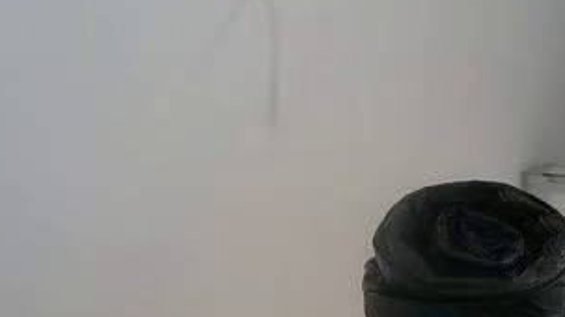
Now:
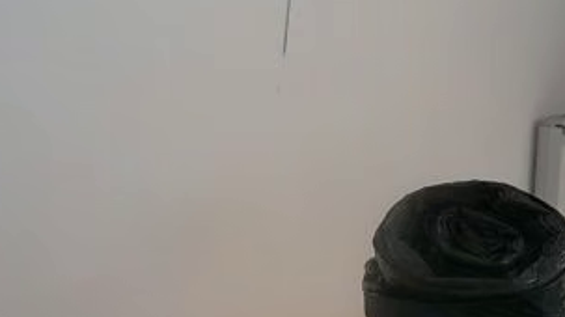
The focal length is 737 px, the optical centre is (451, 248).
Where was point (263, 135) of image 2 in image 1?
[256, 206]
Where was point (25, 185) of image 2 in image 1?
[29, 271]
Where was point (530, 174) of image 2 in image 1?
hidden
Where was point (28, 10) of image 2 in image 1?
[29, 110]
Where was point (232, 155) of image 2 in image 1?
[226, 228]
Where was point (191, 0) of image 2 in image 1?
[181, 88]
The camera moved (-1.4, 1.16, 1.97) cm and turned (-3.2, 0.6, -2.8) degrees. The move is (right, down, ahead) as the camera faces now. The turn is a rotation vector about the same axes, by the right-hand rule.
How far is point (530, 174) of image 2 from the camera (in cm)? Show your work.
In image 1: hidden, so can't triangulate
Estimated depth ≈ 92.0 cm
